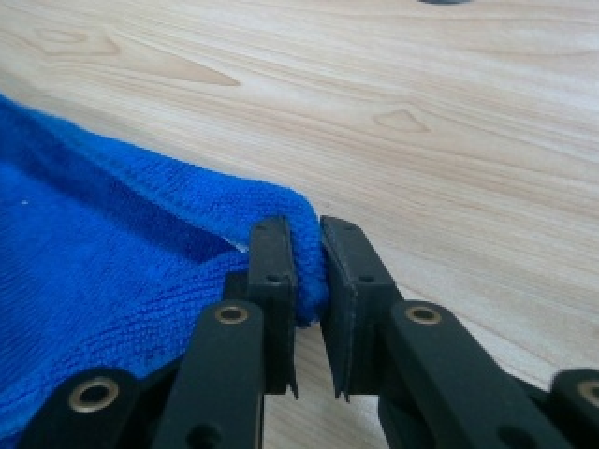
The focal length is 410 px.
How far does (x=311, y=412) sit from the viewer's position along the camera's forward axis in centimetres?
12.1

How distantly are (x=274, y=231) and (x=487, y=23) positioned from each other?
0.158 m

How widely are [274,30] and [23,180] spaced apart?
0.445 feet

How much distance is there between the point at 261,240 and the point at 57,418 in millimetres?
54

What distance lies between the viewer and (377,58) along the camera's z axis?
7.29 inches

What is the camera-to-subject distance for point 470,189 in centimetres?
15.2

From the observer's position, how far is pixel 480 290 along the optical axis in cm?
13.4

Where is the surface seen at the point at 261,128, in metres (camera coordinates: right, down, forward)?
(-0.016, -0.041, 0.172)

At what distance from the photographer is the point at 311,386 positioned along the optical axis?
0.124 metres

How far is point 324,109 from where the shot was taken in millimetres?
174

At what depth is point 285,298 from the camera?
0.251 ft

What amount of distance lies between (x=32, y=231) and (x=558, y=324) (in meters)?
0.188

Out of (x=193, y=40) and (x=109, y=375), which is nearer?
(x=109, y=375)

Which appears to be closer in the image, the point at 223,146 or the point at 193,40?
the point at 223,146

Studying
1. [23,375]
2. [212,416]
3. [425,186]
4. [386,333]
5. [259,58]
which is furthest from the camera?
[259,58]

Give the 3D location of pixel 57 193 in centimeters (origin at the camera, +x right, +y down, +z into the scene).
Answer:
(-10.1, -1.3, 16.2)

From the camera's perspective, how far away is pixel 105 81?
19.2 cm
